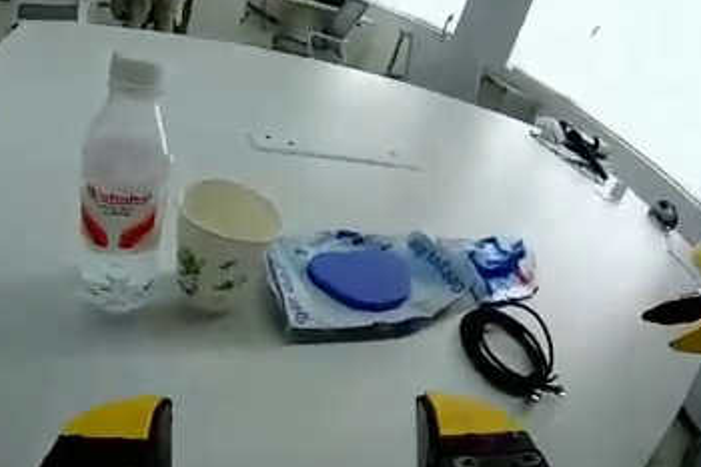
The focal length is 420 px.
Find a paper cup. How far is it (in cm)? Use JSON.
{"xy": [205, 269], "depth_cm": 27.4}
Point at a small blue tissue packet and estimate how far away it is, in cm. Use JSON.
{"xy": [343, 283], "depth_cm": 36.4}
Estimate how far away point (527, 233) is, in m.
0.63
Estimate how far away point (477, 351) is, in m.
0.34
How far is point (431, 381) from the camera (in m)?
0.31
